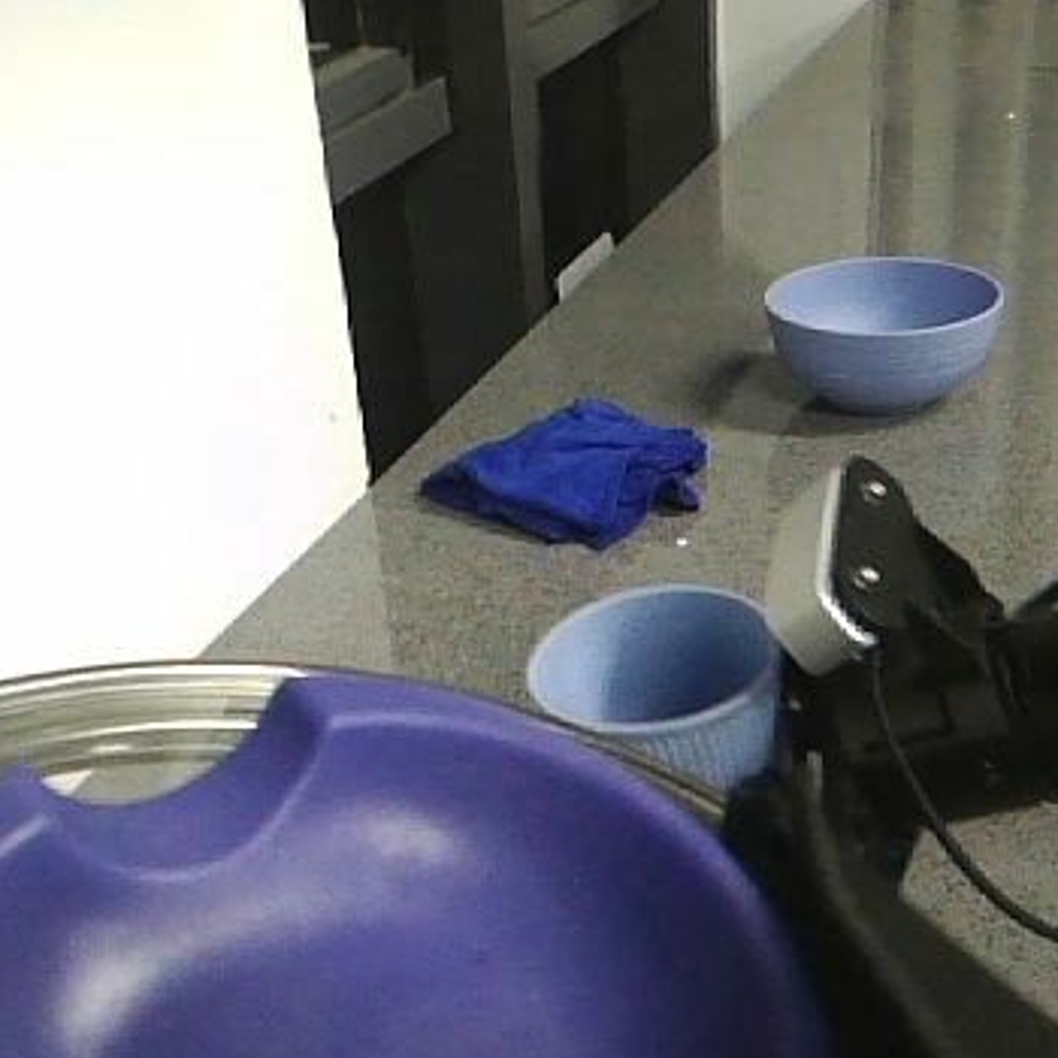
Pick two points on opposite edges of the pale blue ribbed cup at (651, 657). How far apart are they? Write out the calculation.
Actual size ≈ 8.2 cm
Edges: (566, 617), (776, 717)
Size in pixels = √((776 - 566)² + (717 - 617)²) = 233 px
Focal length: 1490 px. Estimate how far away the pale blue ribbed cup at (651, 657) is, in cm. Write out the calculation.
Distance from the camera = focal length · actual size / size in pixels = 1490 · 8.2 / 233 = 52.4 cm
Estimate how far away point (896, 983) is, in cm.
8.4
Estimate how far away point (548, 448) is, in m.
0.92
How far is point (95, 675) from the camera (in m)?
0.23
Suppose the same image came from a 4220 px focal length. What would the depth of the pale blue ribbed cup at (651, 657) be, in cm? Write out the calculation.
Distance from the camera = focal length · actual size / size in pixels = 4220 · 8.2 / 233 = 148.5 cm
